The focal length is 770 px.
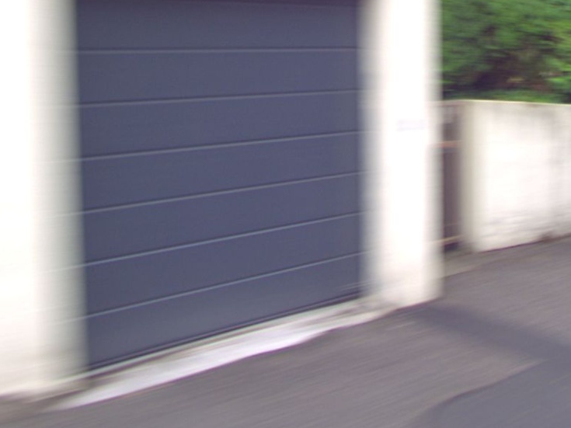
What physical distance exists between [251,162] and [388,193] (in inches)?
43.8

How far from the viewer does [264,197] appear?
4.99 meters

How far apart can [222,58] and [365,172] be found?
142 cm

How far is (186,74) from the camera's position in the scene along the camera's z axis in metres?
4.50

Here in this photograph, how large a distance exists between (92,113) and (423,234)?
3976 mm

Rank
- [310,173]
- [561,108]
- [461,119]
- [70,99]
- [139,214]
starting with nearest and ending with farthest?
1. [70,99]
2. [139,214]
3. [310,173]
4. [461,119]
5. [561,108]

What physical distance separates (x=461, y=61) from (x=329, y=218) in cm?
432

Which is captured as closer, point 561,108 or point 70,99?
point 70,99

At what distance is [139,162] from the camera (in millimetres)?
4404

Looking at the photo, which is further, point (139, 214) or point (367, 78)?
point (367, 78)

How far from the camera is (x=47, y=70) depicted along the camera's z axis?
4.05m

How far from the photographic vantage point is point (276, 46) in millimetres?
4858

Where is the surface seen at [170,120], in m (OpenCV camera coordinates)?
(-0.67, -0.52, 4.47)

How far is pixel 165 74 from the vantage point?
14.6 ft

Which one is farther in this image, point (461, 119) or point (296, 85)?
point (461, 119)

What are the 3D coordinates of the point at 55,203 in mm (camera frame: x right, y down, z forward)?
(-1218, -61, 4156)

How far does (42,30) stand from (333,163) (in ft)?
7.24

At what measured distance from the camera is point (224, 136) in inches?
186

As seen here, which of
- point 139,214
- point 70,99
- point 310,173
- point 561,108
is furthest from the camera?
point 561,108

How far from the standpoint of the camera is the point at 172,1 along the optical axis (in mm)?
4360

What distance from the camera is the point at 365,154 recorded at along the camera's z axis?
5.47 metres

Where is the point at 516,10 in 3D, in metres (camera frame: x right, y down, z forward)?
(2.69, -2.27, 8.70)

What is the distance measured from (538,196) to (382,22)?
3267 millimetres
